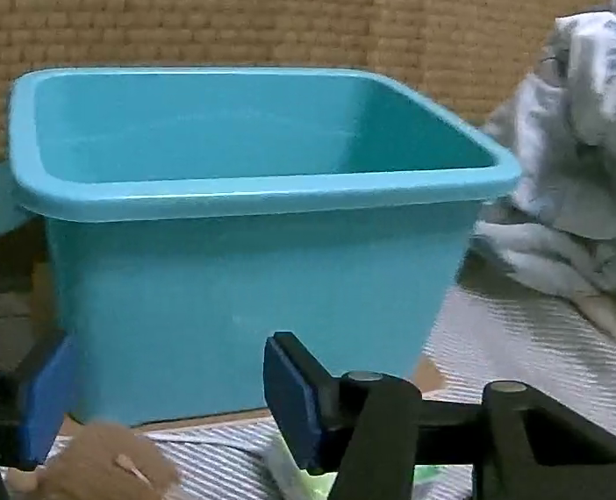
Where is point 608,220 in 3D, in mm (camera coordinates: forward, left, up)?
(451, -225, 16)

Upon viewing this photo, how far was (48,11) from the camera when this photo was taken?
41.8 cm

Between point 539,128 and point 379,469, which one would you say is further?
point 539,128

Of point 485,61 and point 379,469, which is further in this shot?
point 485,61

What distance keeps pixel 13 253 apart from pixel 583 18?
1.537 ft

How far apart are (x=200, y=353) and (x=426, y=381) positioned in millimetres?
165

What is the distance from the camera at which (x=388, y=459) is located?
82mm

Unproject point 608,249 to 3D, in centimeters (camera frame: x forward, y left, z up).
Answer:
(45.9, -22.9, -0.4)

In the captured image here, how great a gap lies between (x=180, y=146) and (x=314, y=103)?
0.327ft

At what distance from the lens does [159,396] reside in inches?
13.26

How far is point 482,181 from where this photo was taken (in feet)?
1.05

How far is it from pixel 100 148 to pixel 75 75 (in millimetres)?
51

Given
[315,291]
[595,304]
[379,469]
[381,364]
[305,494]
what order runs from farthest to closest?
1. [595,304]
2. [381,364]
3. [315,291]
4. [305,494]
5. [379,469]

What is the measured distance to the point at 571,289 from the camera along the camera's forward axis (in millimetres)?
473

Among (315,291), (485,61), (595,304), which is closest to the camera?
(315,291)

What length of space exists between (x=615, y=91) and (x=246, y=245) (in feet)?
0.96

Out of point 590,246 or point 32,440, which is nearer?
point 32,440

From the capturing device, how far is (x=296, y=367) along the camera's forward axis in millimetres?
122

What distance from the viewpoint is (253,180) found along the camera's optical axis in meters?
0.28

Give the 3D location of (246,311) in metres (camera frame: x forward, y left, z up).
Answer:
(0.322, 0.030, -0.030)

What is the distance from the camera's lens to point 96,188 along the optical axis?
25.0 cm

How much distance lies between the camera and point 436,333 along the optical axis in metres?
0.47

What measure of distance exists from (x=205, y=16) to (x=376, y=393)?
0.42 m
